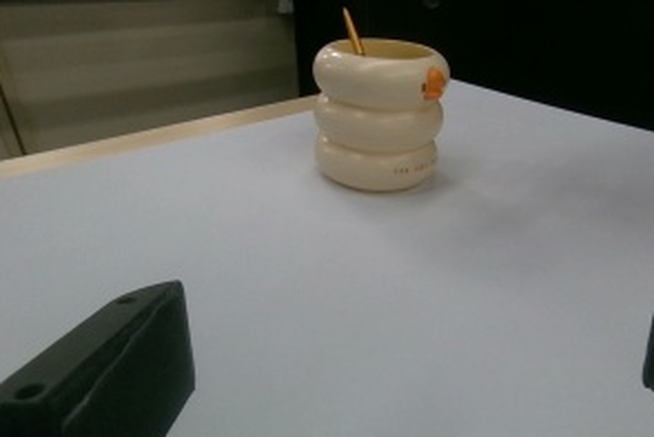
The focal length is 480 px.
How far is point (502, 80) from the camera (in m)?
1.122
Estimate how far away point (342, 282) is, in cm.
27.9
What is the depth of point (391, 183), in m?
0.370
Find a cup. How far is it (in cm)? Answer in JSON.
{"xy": [377, 105], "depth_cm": 33.9}
